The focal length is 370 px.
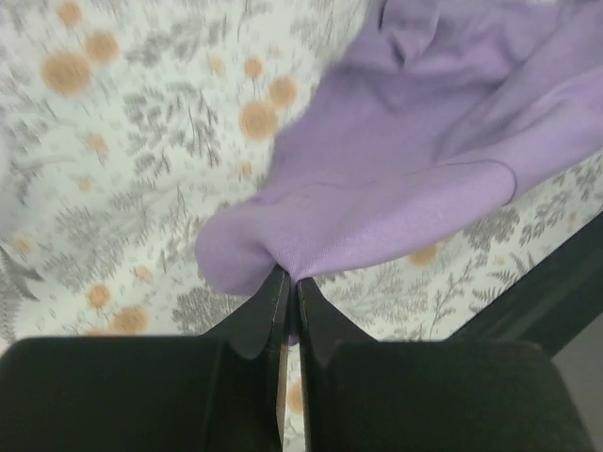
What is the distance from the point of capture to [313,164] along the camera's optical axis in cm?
38.4

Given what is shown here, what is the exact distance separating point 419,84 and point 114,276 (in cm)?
36.8

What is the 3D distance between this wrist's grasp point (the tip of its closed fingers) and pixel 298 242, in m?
0.015

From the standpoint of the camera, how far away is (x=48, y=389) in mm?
30

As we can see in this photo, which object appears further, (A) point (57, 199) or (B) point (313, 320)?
(A) point (57, 199)

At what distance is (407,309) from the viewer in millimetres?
436

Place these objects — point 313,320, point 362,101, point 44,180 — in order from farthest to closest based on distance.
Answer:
point 362,101 → point 44,180 → point 313,320

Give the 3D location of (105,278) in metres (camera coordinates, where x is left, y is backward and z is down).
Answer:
(0.181, -0.354, 0.047)

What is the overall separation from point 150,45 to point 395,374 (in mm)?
402

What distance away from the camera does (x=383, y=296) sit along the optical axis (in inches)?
16.82

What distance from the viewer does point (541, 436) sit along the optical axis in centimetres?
2.8

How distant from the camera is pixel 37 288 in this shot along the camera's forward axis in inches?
13.39

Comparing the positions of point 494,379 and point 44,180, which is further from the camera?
point 44,180

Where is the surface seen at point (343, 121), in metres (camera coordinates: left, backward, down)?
(-0.052, -0.393, -0.115)

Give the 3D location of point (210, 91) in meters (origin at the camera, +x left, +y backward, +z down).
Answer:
(0.084, -0.369, -0.138)

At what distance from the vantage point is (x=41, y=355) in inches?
1.27

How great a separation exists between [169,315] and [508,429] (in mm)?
377

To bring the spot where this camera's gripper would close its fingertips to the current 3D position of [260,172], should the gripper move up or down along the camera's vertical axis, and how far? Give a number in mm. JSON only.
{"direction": "up", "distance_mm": 77}

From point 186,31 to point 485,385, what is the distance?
40.9 centimetres

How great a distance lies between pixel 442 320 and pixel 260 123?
0.315 meters

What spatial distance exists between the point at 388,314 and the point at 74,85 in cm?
40.1

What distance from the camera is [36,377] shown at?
31 millimetres

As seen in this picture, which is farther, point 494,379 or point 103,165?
point 103,165

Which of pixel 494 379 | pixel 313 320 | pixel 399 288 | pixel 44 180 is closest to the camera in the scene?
pixel 494 379

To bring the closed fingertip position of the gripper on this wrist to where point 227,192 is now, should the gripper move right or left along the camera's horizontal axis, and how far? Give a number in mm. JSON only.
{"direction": "left", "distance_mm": 67}

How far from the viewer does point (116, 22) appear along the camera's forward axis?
345 millimetres

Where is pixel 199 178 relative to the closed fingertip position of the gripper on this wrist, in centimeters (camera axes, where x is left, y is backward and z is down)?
(9.4, -22.1, -6.9)
